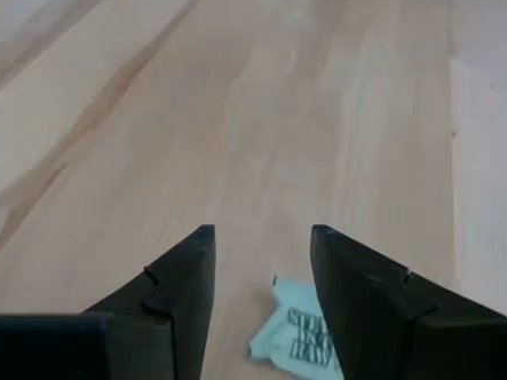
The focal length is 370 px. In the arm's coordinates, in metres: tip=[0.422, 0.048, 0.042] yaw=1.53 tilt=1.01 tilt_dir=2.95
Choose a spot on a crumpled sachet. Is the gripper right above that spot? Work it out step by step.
Crumpled sachet: pixel (299, 334)
Going straight down, the gripper lands at: (223, 290)
Gap right in the picture ≈ 0.030 m
Gap up in the picture ≈ -0.015 m
Picture right, in the arm's axes = (cos(yaw), sin(yaw)) = (cos(1.53), sin(1.53)) = (0.041, 0.999)
Picture up, in the arm's axes = (-sin(yaw), cos(yaw)) = (-0.999, 0.041)
Move = gap right × picture right + gap up × picture up = 0.030 × (0.041, 0.999) + (-0.015) × (-0.999, 0.041) = (0.016, 0.029) m
Target = tip + move = (0.422, 0.048) + (0.016, 0.029) = (0.438, 0.077) m
Length of the move = √(0.016² + 0.029²) = 0.033 m
Lined up (within 0.02 m)? 0.033 ≥ 0.02, so no
